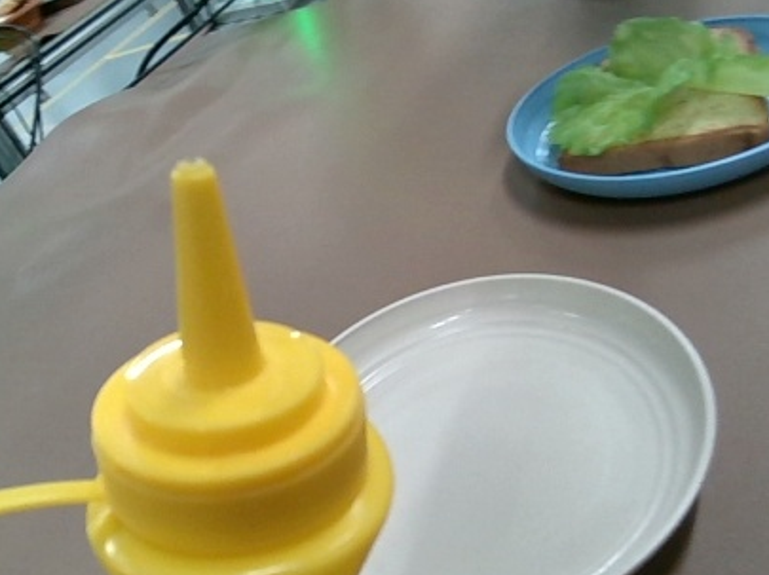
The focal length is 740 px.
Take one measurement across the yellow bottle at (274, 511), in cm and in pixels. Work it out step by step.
Real size: about 3.8 cm
Opposite edges: (96, 453), (372, 543)
Size in the image = sqrt((372 - 96)^2 + (543 - 453)^2) = 290 px
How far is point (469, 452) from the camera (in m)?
0.334
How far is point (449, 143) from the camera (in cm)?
56.9
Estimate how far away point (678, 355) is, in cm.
30.4
